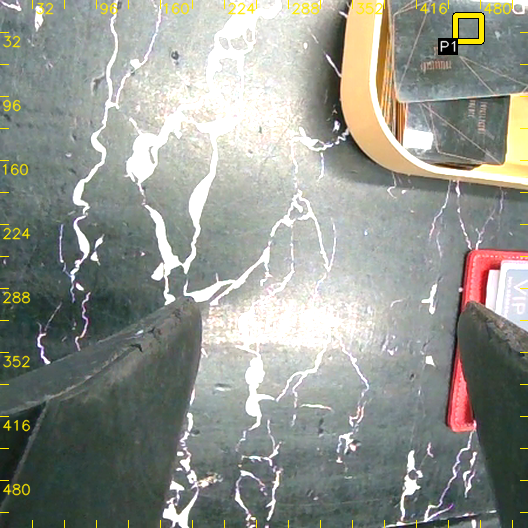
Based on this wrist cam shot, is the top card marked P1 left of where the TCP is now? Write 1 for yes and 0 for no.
0

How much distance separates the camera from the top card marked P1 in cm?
about 23 cm

